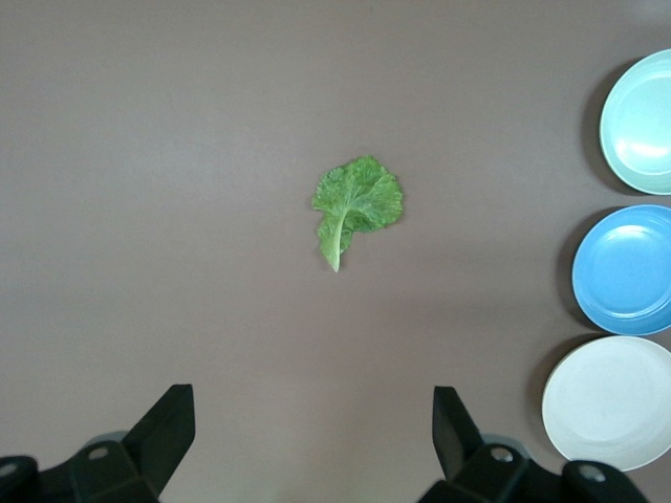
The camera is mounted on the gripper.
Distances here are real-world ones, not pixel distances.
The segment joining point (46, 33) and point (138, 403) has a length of 0.586 m.
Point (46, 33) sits 0.589 m from the camera.
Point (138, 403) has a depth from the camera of 0.673 m.
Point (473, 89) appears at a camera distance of 0.588 m.
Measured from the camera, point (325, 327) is 0.646 m away.
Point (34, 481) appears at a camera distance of 0.099 m.
